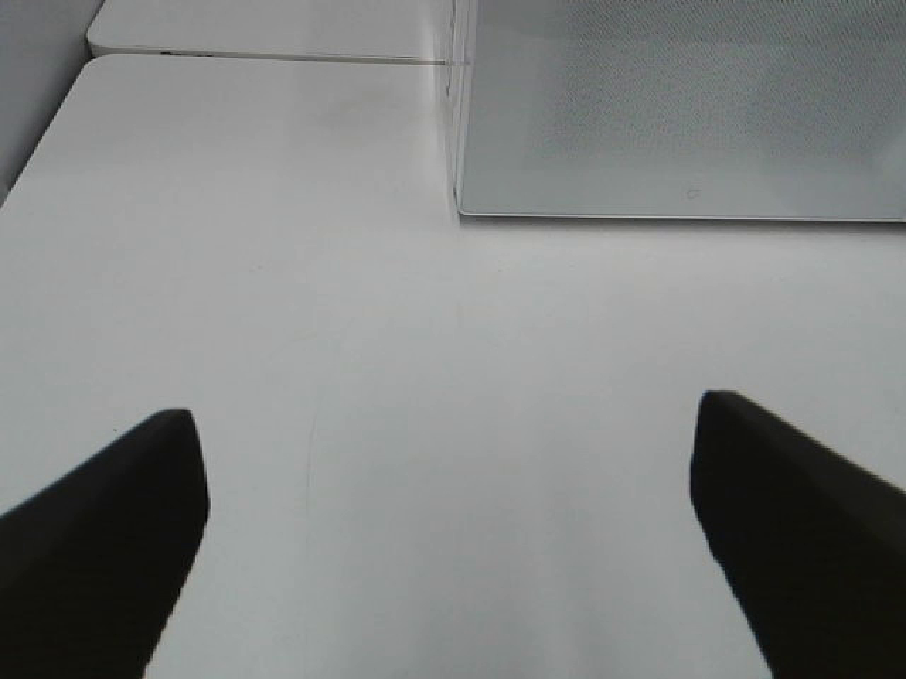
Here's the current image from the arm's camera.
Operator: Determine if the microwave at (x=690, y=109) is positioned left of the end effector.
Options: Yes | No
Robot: No
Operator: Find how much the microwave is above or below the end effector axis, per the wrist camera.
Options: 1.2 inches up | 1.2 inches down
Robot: 1.2 inches up
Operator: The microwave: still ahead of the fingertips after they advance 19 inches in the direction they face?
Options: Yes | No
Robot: No
